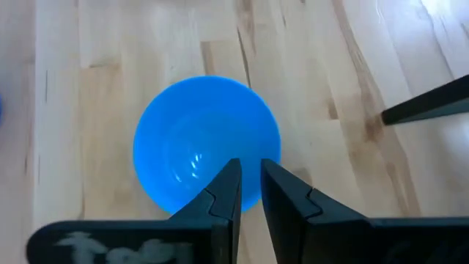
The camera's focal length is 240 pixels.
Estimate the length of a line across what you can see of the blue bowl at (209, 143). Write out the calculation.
True size ~ 11.9 cm
Opposite edges: (133, 147), (280, 140)
Size in the image = sqrt((280 - 133)**2 + (147 - 140)**2) = 147 px
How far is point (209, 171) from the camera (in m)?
0.230
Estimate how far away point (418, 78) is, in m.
0.264
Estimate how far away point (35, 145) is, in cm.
23.2
